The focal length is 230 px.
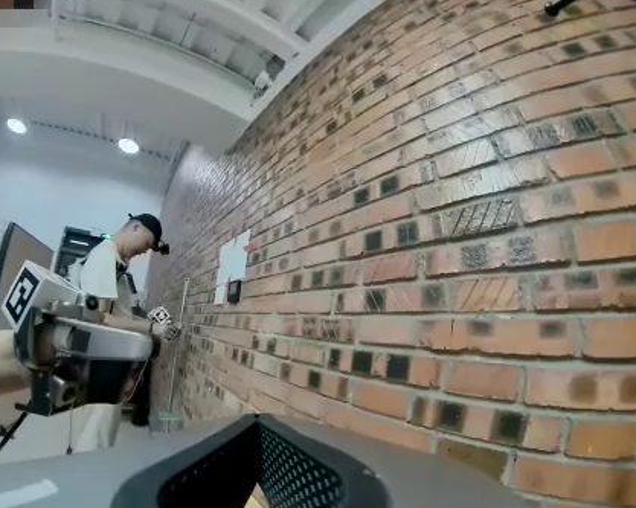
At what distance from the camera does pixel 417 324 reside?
0.39 m

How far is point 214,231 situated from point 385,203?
113.3 cm

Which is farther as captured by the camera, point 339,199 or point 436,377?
point 339,199

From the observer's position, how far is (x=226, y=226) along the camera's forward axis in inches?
47.11

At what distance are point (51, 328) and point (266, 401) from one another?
60.0 cm

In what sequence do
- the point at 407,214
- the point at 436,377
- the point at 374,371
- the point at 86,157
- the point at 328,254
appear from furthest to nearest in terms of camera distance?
the point at 86,157, the point at 328,254, the point at 407,214, the point at 374,371, the point at 436,377

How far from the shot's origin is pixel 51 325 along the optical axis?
0.384 feet

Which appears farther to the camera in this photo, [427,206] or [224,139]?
[224,139]

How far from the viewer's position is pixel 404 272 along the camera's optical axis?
0.44 meters

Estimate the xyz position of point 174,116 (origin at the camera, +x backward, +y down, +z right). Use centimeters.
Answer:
(-126.5, -95.7, -86.6)

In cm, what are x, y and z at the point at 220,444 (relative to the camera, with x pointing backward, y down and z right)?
(-5.9, 6.7, -3.2)

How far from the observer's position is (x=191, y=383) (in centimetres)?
101.7

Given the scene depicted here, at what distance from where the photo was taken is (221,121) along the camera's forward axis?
1.38 meters

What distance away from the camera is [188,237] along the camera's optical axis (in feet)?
6.28

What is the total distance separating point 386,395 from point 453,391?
119 millimetres

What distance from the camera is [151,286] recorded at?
10.951ft

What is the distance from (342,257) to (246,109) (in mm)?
1403

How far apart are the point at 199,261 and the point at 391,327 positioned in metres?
1.38

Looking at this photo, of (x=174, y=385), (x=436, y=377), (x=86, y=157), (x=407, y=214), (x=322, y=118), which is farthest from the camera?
(x=86, y=157)

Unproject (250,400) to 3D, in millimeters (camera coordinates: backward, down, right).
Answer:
(-621, 469, -199)

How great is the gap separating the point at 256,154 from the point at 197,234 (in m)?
0.89

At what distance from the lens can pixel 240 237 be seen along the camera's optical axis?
1016mm

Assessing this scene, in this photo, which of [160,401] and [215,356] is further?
[160,401]
